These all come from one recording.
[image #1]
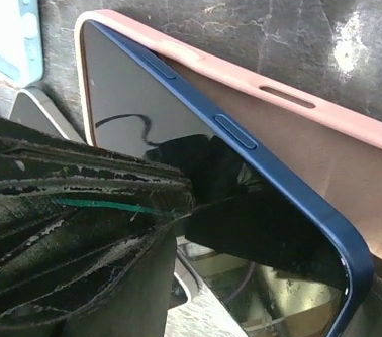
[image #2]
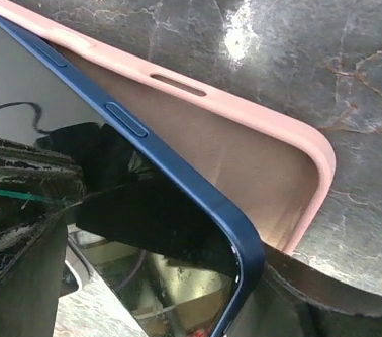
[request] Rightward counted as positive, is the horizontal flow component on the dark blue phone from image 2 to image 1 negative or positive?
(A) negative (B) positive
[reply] (B)
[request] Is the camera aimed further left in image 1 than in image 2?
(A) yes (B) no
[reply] (A)
